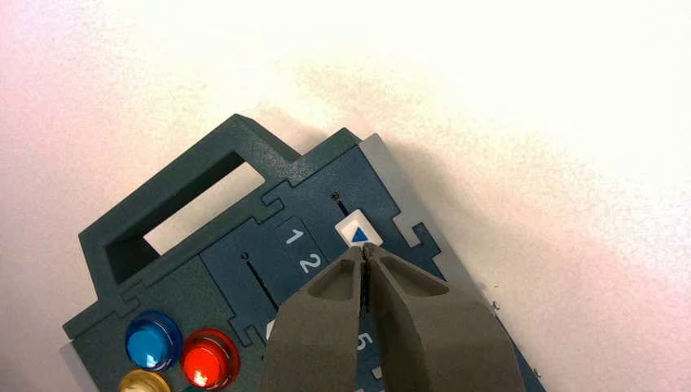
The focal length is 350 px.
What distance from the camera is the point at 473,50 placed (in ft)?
0.755

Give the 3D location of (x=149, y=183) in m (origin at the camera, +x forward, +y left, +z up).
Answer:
(0.182, 0.101, 0.008)

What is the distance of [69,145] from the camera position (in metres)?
0.294

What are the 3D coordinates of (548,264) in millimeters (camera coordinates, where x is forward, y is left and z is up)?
(231, -140, -45)

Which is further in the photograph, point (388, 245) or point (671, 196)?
point (671, 196)

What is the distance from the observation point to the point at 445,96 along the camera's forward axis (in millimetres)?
236

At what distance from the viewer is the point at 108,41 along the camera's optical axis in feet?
0.920

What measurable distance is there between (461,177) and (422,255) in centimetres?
9.9

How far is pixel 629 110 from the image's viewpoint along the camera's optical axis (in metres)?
0.216

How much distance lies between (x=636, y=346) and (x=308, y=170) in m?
0.243

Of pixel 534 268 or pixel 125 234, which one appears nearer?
pixel 125 234

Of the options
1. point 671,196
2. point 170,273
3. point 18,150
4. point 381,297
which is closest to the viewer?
point 381,297

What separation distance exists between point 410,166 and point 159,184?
0.158 m

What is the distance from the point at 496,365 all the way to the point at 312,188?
113mm

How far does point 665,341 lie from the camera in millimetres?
221

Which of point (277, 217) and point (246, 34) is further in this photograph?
point (246, 34)

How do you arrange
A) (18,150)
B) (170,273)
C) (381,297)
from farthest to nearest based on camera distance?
(18,150) → (170,273) → (381,297)

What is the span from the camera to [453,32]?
0.232 metres

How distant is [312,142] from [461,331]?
200 millimetres

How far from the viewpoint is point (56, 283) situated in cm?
30.6

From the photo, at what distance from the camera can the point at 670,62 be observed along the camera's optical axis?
210 mm

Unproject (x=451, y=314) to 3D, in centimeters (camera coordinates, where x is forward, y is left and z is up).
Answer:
(7.9, -2.5, -2.7)

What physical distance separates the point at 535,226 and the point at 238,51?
0.247 m
